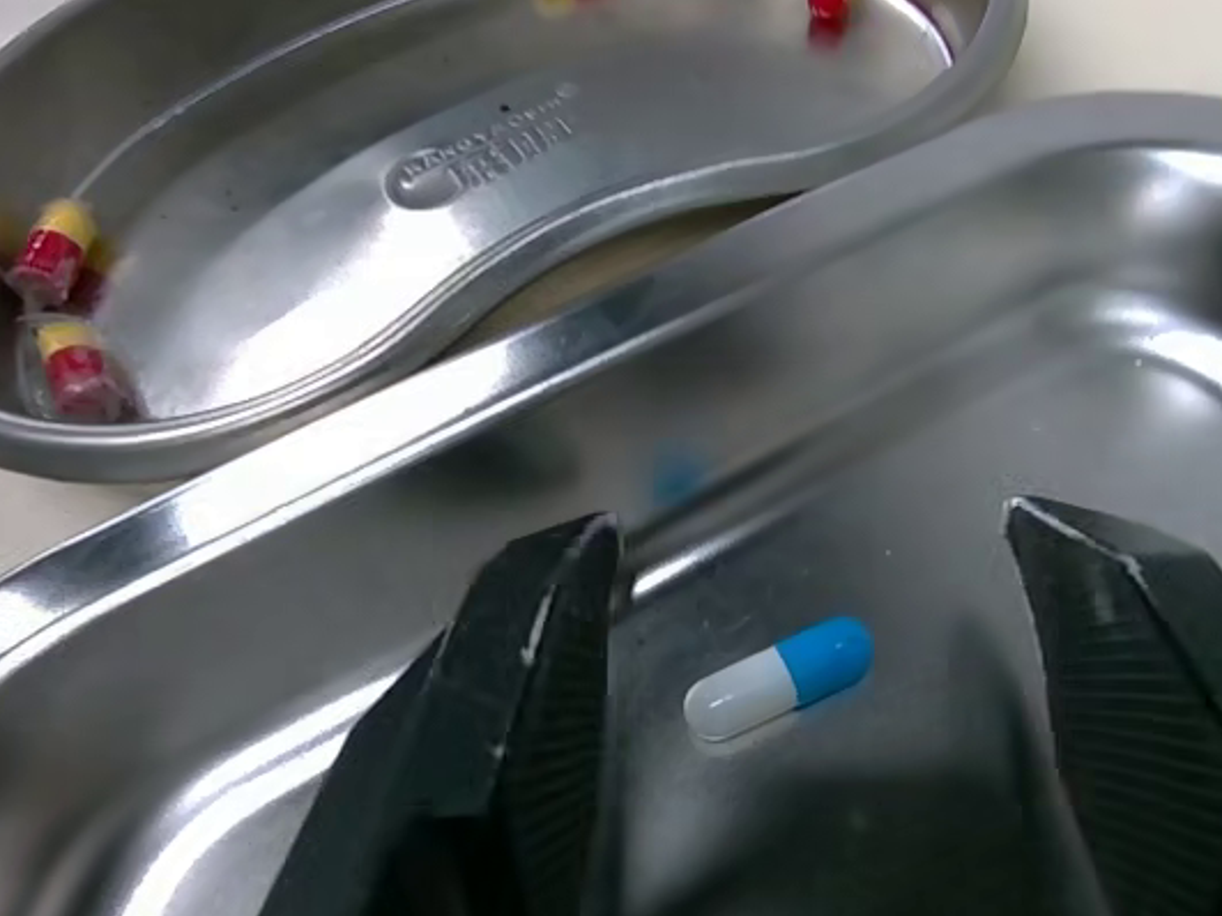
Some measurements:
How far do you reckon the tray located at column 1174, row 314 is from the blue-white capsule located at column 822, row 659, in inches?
2.8 inches or so.
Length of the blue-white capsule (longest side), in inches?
Looks like 1.0 inches.
